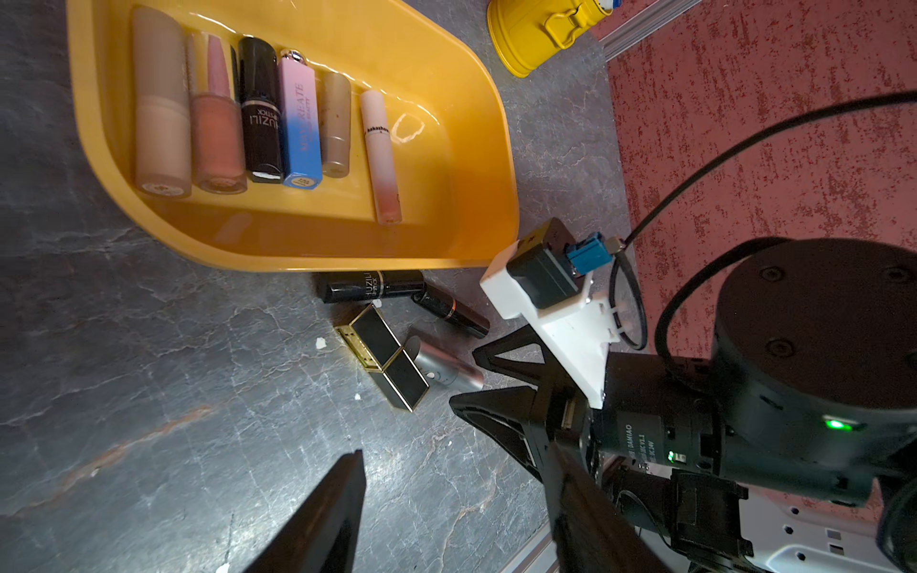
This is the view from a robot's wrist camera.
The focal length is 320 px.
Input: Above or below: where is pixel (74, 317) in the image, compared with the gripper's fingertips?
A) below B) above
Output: B
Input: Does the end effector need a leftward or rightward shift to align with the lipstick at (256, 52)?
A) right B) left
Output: B
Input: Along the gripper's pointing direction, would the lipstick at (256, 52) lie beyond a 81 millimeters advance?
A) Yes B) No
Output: A
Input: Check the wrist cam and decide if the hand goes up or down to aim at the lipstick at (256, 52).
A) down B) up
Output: B
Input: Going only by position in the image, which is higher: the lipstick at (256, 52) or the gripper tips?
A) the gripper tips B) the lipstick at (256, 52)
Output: B
